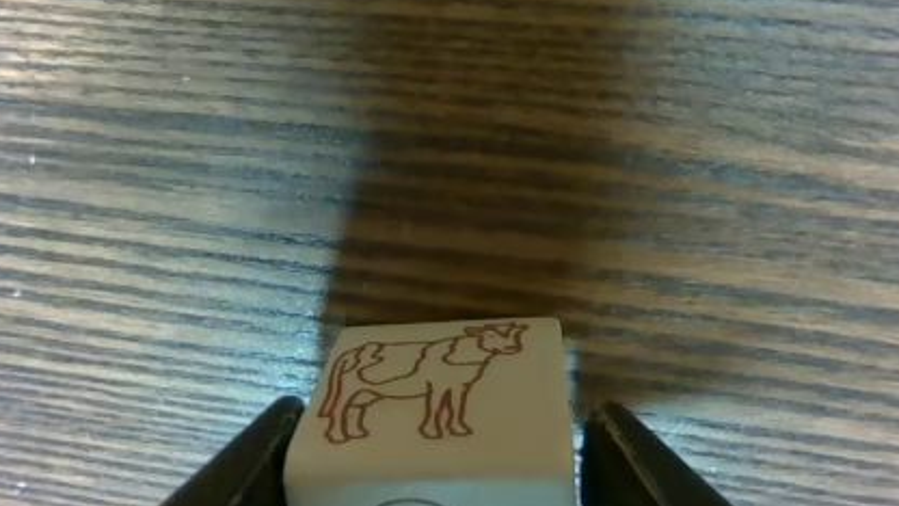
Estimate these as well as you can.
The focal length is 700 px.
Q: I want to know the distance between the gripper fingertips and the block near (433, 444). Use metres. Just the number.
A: 0.020
